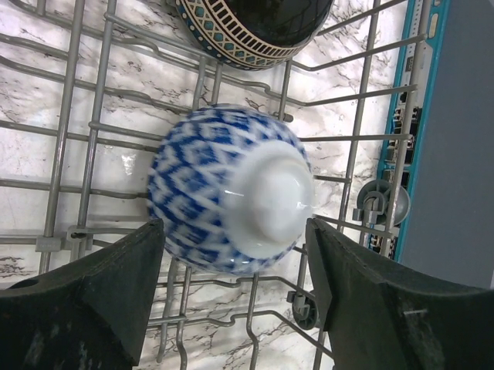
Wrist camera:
Side to side, the width of the blue-white bowl seen at (208, 178) is about 8.5 cm.
A straight line from the dark brown bowl seen at (255, 23) to the blue-white bowl seen at (208, 178) would be 9.2 cm long.
Between the blue-white bowl seen at (208, 178) and the dark brown bowl seen at (255, 23), the one closer to the camera is the blue-white bowl.
